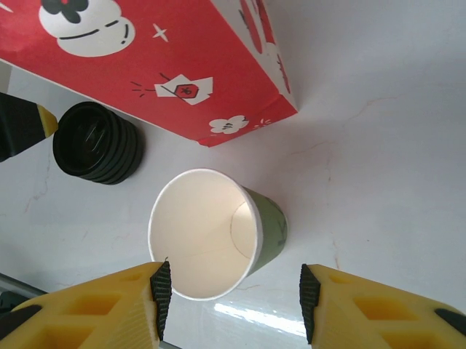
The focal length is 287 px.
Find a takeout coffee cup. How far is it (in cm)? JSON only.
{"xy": [211, 243], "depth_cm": 26.5}
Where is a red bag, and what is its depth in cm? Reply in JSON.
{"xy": [145, 65], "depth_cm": 16.5}
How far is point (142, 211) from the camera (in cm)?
36.4
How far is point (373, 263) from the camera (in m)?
0.234
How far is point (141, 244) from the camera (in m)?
0.357
